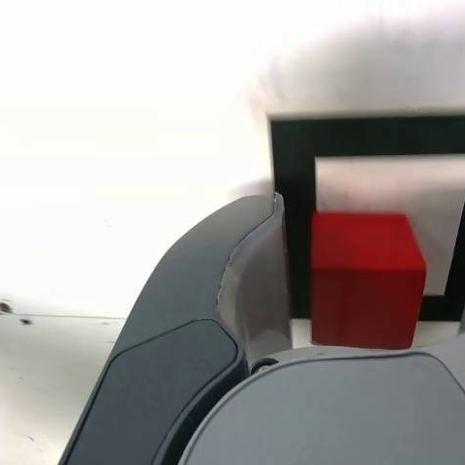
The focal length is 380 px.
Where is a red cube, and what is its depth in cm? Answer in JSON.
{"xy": [369, 266], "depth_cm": 13.3}
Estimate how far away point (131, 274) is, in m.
0.19
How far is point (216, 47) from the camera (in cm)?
13.3
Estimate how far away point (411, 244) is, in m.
0.14
